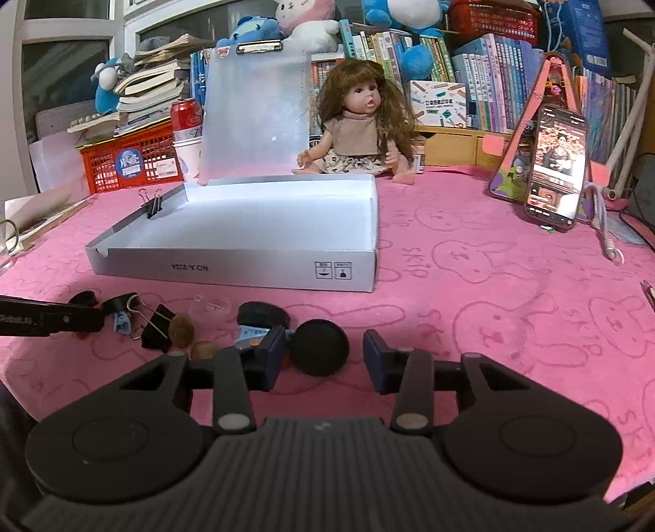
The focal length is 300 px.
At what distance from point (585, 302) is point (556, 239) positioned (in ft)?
0.435

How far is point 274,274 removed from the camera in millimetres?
232

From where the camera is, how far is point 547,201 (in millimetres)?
313

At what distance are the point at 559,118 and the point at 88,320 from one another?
22.21 inches

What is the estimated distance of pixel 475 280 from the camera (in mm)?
235

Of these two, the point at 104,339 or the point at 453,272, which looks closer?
the point at 104,339

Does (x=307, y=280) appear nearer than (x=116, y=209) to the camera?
Yes

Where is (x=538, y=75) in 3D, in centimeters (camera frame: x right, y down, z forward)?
(30.1, -26.1, 29.0)

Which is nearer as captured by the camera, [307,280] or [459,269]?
[307,280]

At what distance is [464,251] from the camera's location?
11.00 inches

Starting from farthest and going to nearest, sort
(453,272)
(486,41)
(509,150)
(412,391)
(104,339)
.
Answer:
(486,41), (509,150), (453,272), (104,339), (412,391)

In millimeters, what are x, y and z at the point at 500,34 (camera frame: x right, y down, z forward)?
(390, -501, 447)

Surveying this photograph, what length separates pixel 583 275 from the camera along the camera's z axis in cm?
22.3

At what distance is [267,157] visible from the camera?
552mm

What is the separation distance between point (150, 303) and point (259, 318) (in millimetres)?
124

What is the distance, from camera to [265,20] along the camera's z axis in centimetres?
52.8

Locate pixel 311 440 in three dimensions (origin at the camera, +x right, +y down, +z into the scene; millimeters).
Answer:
(-2, 34, 51)

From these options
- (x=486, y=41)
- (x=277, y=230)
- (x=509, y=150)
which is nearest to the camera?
(x=277, y=230)

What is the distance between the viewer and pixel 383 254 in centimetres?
28.2

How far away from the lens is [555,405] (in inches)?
1.99

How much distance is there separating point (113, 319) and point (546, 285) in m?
0.372

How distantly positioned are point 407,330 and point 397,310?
22 millimetres

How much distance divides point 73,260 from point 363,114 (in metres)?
0.514
